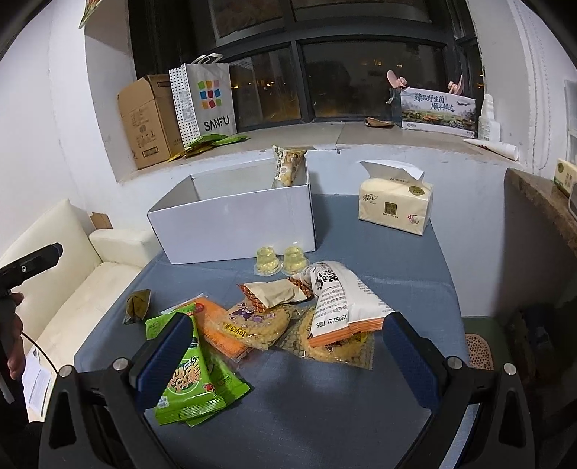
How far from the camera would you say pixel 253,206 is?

Approx. 0.335 meters.

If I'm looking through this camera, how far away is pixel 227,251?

Approx. 0.385 meters.

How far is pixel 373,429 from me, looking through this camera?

Approx. 0.140 meters.

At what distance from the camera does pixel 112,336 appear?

Approx. 0.265 meters.

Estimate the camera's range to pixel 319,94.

Approx. 0.901 meters.

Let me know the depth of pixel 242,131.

Approx. 1.086 meters.

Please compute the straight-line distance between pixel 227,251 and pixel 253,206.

Approx. 0.102 meters.

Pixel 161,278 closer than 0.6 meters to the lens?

Yes.

